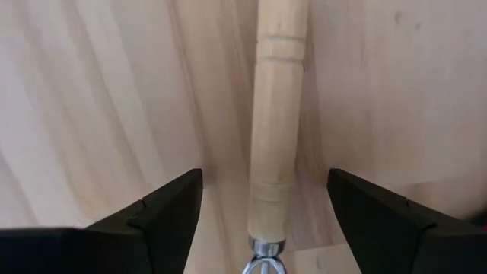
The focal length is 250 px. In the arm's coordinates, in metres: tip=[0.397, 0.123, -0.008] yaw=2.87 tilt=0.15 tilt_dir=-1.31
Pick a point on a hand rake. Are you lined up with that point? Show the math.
Hand rake: at (277, 129)
Where the gripper would land: (268, 182)
Gap right in the picture ~ 0.003 m
Gap up in the picture ~ 0.026 m
Picture right, in the arm's axes = (cos(yaw), sin(yaw)) = (cos(2.87), sin(2.87)) = (-0.963, 0.268)
Picture up, in the arm's axes = (-sin(yaw), cos(yaw)) = (-0.268, -0.963)
Move = gap right * picture right + gap up * picture up = 0.003 * (-0.963, 0.268) + 0.026 * (-0.268, -0.963) = (-0.010, -0.024) m
Target = tip + move = (0.397, 0.123) + (-0.010, -0.024) = (0.387, 0.099) m
Distance to move = sqrt((-0.010)**2 + (-0.024)**2) = 0.026 m
Lined up (within 0.02 m)? 0.026 >= 0.02, so no
